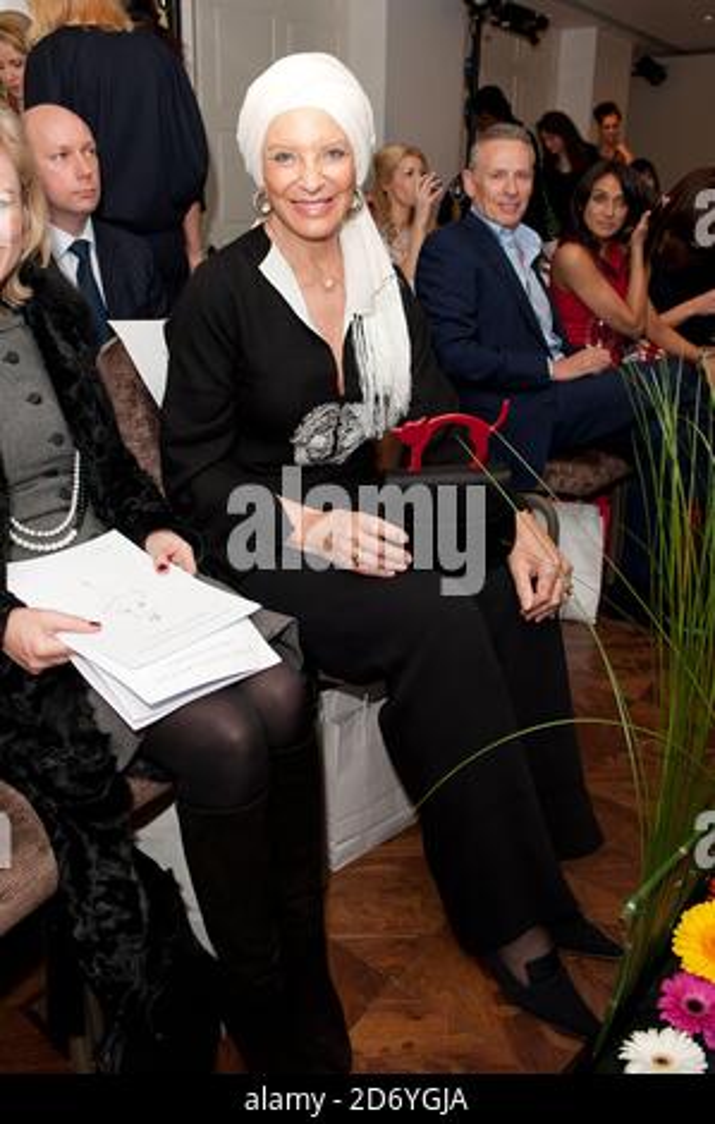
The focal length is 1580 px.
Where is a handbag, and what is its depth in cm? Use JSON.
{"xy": [453, 496], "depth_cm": 221.1}
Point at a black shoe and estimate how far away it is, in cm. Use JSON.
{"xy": [546, 993], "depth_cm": 207.5}
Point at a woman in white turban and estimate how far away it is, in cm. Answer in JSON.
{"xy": [343, 565], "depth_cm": 212.3}
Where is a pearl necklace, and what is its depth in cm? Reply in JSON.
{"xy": [51, 532], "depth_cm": 203.0}
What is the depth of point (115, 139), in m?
2.94
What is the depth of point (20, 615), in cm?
186.5
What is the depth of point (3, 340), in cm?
204.7
